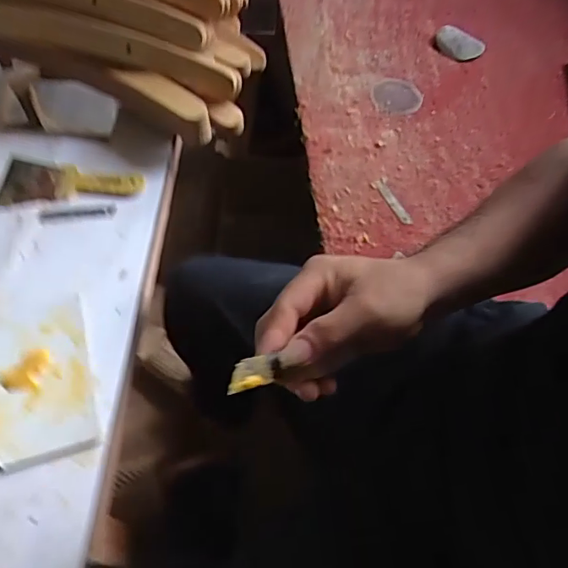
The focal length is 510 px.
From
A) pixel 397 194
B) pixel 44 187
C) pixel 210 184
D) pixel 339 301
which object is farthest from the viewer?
pixel 210 184

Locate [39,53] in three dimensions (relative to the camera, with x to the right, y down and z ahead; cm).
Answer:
(-35.4, -33.3, 74.2)

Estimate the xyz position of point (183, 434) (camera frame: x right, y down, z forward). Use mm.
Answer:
(-196, 293, 1003)

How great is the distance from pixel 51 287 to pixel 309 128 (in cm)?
52.1

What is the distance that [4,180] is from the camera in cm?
71.1

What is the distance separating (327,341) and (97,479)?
35.1 centimetres

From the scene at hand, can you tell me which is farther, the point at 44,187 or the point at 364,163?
the point at 364,163

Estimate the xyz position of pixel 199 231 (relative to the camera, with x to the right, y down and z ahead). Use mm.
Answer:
(-190, -119, 1158)

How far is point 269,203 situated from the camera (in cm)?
116.3

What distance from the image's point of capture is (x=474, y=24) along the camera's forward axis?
3.549ft

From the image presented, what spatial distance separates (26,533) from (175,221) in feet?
2.43

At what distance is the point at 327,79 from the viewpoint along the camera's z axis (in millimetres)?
979

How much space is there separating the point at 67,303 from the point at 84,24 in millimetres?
394

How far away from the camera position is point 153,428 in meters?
1.00

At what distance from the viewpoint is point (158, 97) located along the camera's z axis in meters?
0.71

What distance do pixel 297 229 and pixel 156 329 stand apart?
43.0 cm

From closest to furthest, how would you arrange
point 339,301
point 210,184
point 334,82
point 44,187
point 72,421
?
1. point 339,301
2. point 72,421
3. point 44,187
4. point 334,82
5. point 210,184

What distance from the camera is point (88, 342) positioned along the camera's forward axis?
1.932 feet

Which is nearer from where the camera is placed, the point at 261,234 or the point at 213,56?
the point at 213,56

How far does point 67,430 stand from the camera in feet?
1.78

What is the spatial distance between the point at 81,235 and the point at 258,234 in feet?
1.88

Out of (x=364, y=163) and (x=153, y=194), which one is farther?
(x=364, y=163)

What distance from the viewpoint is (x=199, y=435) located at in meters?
1.01
